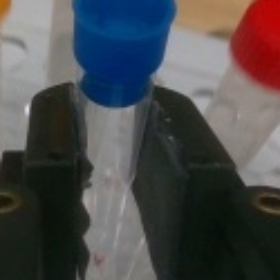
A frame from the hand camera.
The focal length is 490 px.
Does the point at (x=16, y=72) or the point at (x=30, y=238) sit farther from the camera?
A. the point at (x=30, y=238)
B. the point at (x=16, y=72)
B.
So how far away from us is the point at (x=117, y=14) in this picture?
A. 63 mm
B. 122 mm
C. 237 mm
A.
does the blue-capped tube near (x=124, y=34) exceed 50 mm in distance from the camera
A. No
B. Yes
B.
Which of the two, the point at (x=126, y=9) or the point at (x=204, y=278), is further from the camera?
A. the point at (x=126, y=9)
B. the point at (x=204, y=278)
B.
